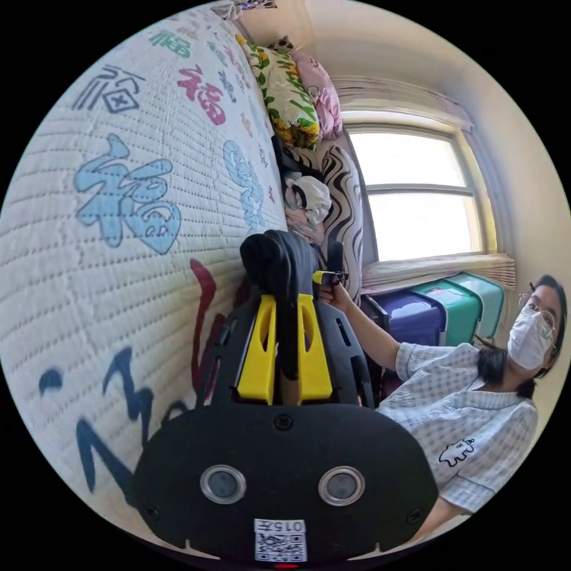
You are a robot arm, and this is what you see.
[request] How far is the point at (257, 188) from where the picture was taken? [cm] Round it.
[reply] About 30 cm
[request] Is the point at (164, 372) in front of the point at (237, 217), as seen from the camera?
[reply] Yes
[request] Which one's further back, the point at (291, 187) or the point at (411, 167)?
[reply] The point at (411, 167)
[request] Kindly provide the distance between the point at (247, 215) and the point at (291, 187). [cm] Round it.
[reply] About 44 cm
